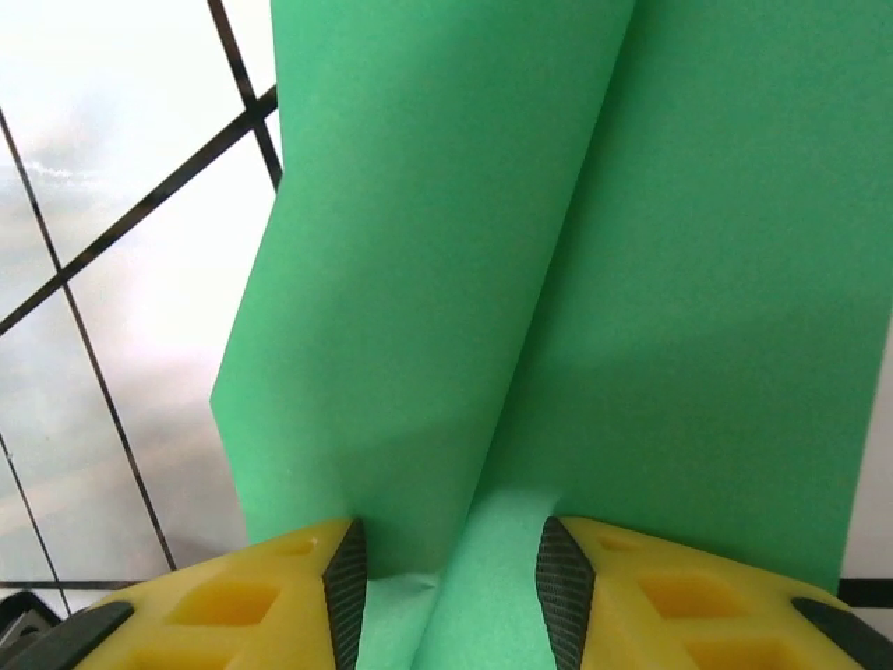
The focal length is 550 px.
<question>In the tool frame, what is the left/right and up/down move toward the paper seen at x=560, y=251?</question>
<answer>Right by 1.4 centimetres; up by 4.8 centimetres.</answer>
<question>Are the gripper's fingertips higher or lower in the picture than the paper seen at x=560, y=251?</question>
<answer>Lower.</answer>
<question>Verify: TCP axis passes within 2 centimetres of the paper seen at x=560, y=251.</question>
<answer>No.</answer>
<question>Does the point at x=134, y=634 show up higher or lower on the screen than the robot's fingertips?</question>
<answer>Lower.</answer>
